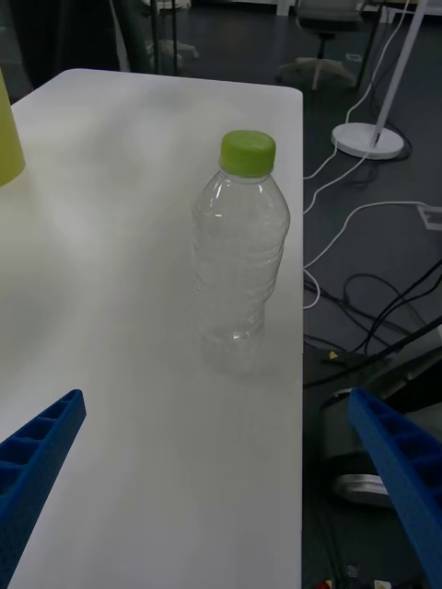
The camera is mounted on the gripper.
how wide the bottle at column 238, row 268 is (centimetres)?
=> 6.1 cm
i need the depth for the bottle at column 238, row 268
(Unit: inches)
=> 9.2 in
